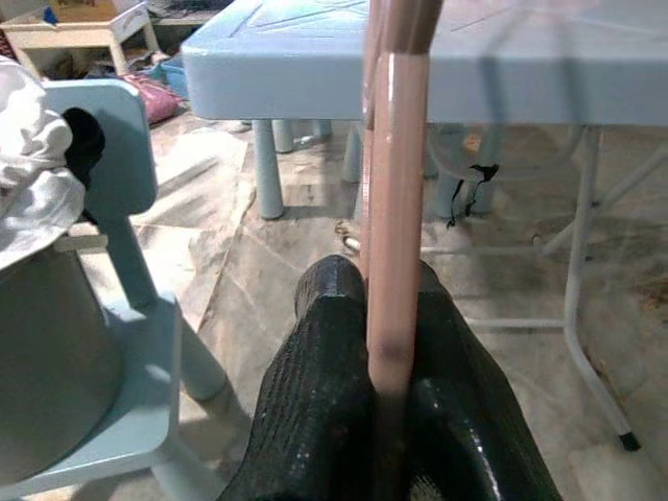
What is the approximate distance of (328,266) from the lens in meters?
0.082

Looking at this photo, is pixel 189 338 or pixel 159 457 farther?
pixel 189 338

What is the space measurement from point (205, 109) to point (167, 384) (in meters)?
0.467

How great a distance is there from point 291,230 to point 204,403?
22.85 inches

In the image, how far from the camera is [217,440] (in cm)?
83.9

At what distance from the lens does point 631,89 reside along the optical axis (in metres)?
0.241

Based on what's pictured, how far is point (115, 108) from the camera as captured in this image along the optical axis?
520mm

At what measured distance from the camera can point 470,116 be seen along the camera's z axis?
255mm

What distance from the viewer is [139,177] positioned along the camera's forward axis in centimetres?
57.0

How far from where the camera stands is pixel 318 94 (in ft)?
0.839

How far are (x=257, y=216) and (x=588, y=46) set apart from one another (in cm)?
119.7

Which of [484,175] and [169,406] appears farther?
[484,175]

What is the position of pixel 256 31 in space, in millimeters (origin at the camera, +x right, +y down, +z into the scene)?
(-49, -133, 259)

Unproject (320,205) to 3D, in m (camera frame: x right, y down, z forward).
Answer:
(-0.048, -0.138, 1.390)

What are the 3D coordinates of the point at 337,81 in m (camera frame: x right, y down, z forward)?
(0.001, -0.098, 0.250)

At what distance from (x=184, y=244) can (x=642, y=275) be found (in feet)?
4.282

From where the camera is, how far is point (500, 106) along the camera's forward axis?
0.250 metres

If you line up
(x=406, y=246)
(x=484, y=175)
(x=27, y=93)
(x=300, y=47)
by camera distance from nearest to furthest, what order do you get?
(x=406, y=246), (x=300, y=47), (x=27, y=93), (x=484, y=175)

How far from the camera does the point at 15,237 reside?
1.169 feet

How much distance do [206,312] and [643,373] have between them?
102.6 cm

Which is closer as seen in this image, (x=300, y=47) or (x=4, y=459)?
(x=300, y=47)

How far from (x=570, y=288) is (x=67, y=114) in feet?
2.894

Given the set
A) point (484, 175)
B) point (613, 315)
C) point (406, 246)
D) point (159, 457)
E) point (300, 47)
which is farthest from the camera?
point (613, 315)
